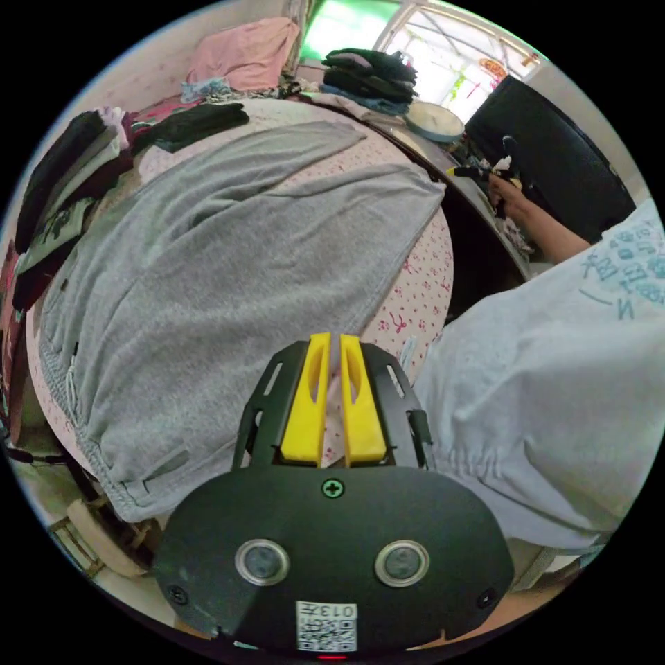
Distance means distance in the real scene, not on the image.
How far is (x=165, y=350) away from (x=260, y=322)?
0.14 meters

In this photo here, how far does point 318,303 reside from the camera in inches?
11.36

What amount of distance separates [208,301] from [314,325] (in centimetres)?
15.7

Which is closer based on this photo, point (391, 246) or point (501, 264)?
point (391, 246)

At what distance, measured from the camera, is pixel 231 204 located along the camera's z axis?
0.894 ft

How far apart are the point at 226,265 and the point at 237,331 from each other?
10.7cm

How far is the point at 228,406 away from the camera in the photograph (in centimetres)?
20.9

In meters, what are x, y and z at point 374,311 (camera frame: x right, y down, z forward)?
(0.064, -0.045, 0.323)

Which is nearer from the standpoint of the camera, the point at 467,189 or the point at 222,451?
the point at 222,451

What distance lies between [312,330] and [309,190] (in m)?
0.31

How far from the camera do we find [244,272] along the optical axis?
264 millimetres

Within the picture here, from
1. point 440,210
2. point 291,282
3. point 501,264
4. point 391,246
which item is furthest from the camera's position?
point 501,264

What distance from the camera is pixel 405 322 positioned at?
342 mm

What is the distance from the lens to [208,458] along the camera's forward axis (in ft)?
0.60

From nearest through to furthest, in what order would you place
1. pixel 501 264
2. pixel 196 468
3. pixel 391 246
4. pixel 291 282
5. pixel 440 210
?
pixel 196 468 < pixel 291 282 < pixel 391 246 < pixel 440 210 < pixel 501 264

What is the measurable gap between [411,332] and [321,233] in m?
0.24

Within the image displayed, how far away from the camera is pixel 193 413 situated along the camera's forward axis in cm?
19.6

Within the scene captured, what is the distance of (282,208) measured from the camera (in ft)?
1.03

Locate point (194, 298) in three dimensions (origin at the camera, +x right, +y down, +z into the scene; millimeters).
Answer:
(-201, -55, 230)

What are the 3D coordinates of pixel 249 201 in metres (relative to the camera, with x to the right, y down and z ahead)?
(-0.159, -0.249, 0.286)

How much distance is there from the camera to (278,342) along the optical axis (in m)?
0.26

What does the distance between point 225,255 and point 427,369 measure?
0.38 meters
